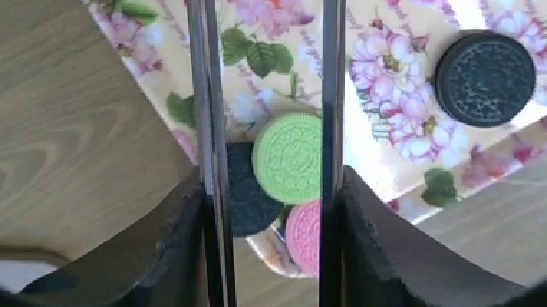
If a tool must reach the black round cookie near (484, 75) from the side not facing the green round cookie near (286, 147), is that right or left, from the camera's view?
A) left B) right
B
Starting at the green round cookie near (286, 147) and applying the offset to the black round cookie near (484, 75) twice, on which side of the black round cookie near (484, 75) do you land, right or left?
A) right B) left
A
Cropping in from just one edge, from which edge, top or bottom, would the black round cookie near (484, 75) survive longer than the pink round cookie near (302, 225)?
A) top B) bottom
B
